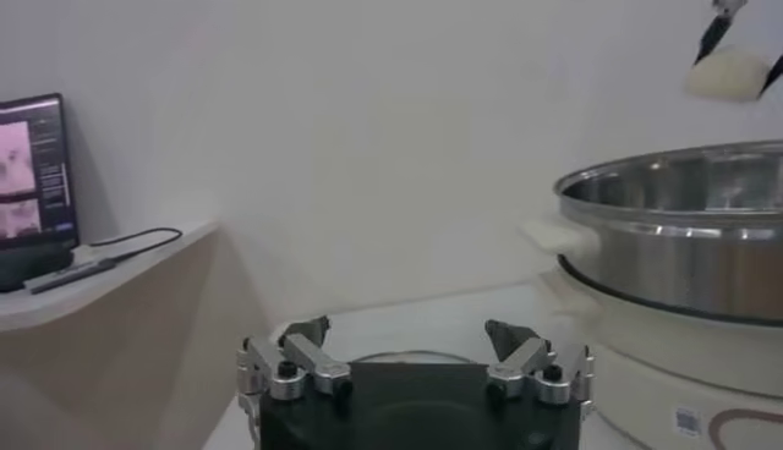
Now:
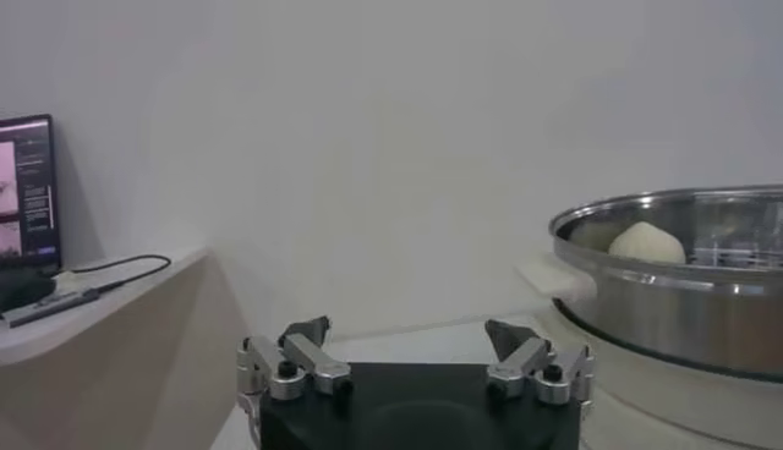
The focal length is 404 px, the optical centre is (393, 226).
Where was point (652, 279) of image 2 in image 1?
[659, 229]
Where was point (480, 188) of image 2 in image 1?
[487, 157]
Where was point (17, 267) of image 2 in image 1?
[37, 242]
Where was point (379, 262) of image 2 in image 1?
[388, 233]
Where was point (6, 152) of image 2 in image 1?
[20, 131]
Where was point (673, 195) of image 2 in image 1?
[681, 154]
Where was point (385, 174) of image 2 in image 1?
[392, 144]
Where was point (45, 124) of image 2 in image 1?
[56, 103]
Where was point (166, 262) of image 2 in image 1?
[178, 234]
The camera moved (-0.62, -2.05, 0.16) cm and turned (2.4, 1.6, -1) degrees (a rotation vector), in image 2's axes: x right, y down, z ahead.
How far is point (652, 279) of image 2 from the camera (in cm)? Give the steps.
Same point in image 1: (659, 229)
Lens distortion: small
Corrected for the turn = (659, 229) rotated by (-2.4, -1.6, 1) degrees = (643, 250)
Shift in y = 250 - 279 = -29 px
Pixels from centre = 250 - 226 = 24 px
Depth = (focal length × move down - pixels from centre × move ahead) / shift = (404 × (-2.05) - 24 × 0.16) / (-29) = (-828.2 - 3.84) / (-29) = -832.04 / (-29) = 28.7 cm
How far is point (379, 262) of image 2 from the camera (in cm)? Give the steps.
Same point in image 1: (388, 233)
Lens distortion: small
Corrected for the turn = (388, 233) rotated by (-2.4, -1.6, 1) degrees = (376, 250)
Shift in y = 250 - 262 = -12 px
Pixels from centre = 250 - 226 = 24 px
Depth = (focal length × move down - pixels from centre × move ahead) / shift = (404 × (-2.05) - 24 × 0.16) / (-12) = (-828.2 - 3.84) / (-12) = -832.04 / (-12) = 69.3 cm
